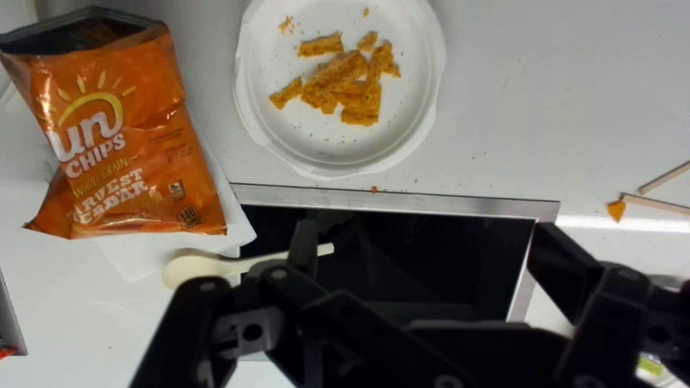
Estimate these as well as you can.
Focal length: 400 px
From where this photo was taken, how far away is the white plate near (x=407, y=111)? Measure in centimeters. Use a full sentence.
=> The camera sees the white plate near (x=407, y=111) at a depth of 29.5 centimeters.
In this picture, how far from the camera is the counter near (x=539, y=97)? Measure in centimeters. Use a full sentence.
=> From the lens, the counter near (x=539, y=97) is about 30.1 centimeters away.
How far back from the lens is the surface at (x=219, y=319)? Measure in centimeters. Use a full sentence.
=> The range from the camera to the surface at (x=219, y=319) is 9.6 centimeters.
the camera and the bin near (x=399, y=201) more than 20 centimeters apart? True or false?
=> true
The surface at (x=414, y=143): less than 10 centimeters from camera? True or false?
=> false
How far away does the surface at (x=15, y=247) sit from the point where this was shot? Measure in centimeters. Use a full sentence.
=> The distance from the camera to the surface at (x=15, y=247) is 32.9 centimeters.
